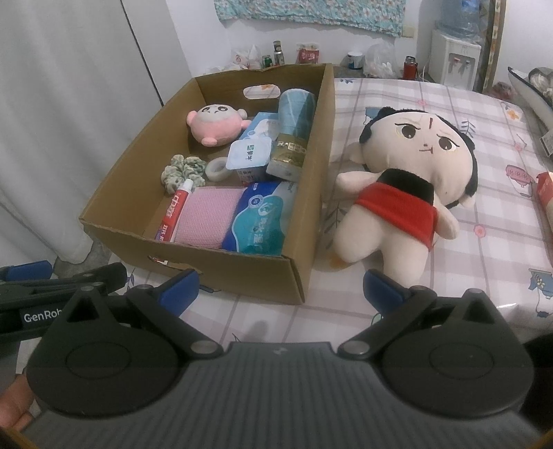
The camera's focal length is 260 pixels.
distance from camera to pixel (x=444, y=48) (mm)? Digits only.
1088
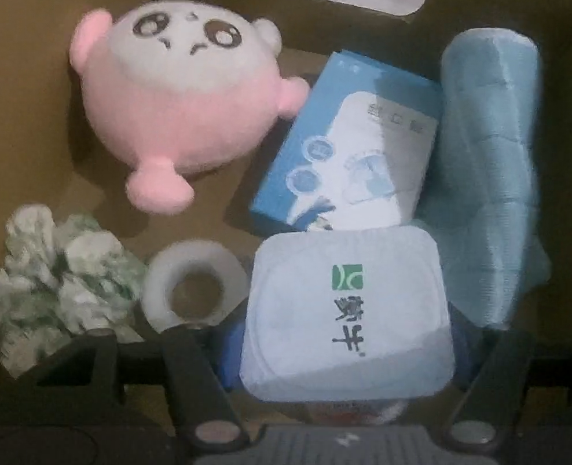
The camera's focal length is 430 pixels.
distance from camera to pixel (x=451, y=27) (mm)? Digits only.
211
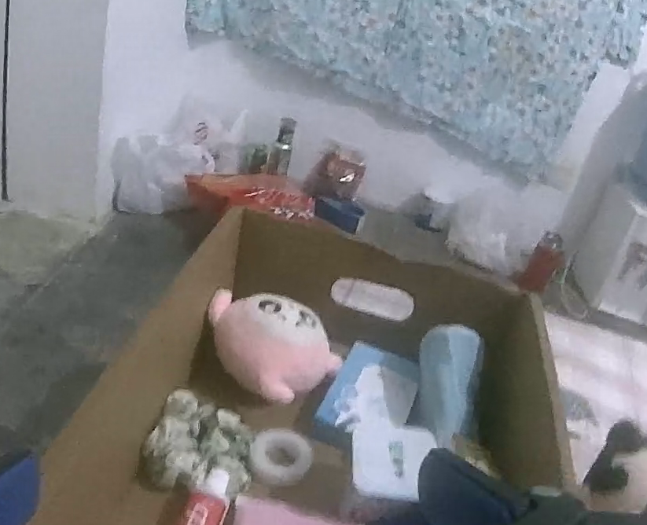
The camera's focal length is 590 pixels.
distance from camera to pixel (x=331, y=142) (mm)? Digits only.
1895
